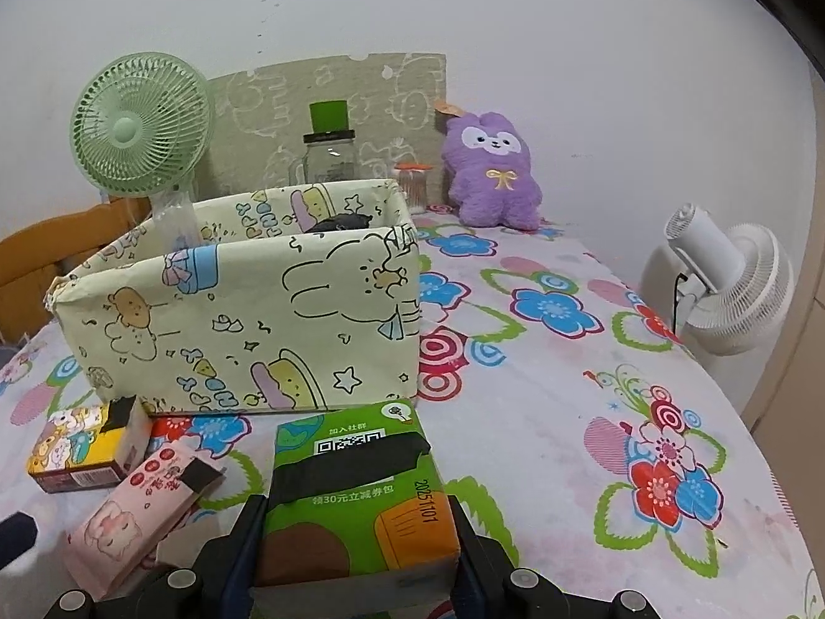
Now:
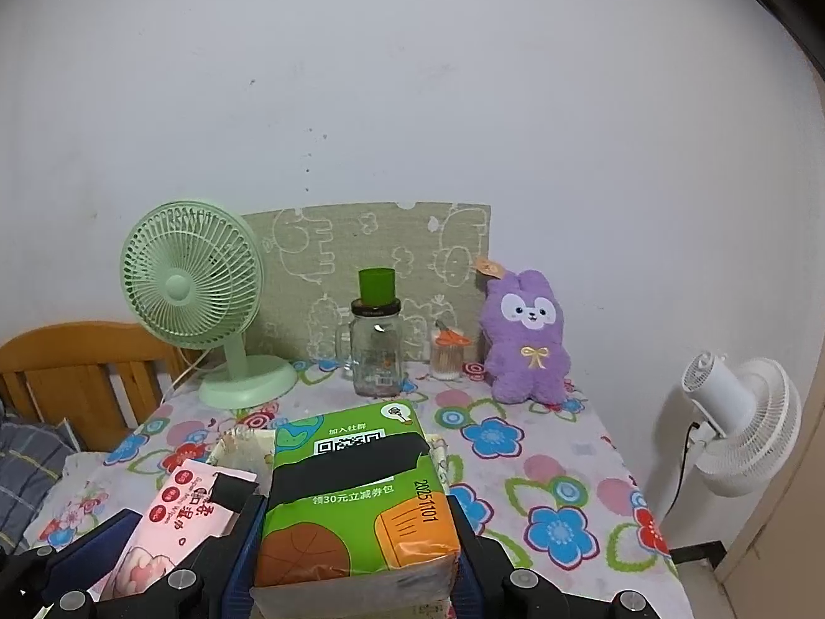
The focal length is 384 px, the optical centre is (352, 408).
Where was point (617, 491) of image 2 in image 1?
[610, 289]
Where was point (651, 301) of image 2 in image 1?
[623, 154]
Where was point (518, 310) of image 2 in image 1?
[480, 139]
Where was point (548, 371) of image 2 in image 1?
[518, 193]
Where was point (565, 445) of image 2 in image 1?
[544, 253]
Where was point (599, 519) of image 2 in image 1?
[596, 305]
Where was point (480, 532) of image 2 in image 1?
[456, 304]
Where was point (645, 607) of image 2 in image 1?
on the gripper
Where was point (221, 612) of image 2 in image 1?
on the gripper
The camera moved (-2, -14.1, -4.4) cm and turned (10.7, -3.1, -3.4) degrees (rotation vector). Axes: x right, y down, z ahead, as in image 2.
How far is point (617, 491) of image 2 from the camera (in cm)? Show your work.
In image 1: (610, 289)
Lens distortion: too large to triangulate
Depth by eye ≈ 35.6 cm
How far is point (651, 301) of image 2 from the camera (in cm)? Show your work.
In image 1: (623, 154)
Lens distortion: too large to triangulate
Depth by eye ≈ 54.2 cm
